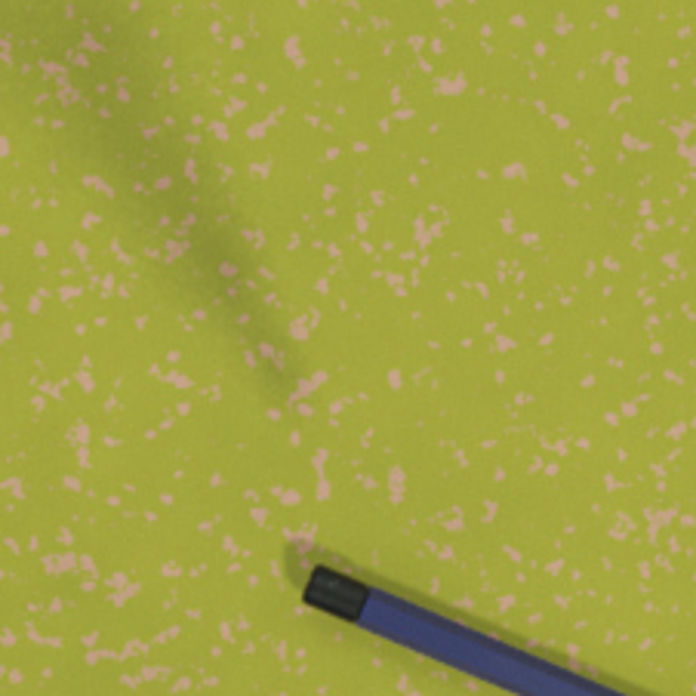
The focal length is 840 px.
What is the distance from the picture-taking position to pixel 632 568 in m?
0.206

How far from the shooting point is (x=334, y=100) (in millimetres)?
224

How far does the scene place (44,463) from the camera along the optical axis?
0.665 feet

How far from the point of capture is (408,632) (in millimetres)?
190

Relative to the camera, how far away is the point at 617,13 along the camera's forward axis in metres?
0.232

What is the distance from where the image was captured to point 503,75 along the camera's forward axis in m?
0.227

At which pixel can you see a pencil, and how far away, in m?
[555,688], 0.189 m
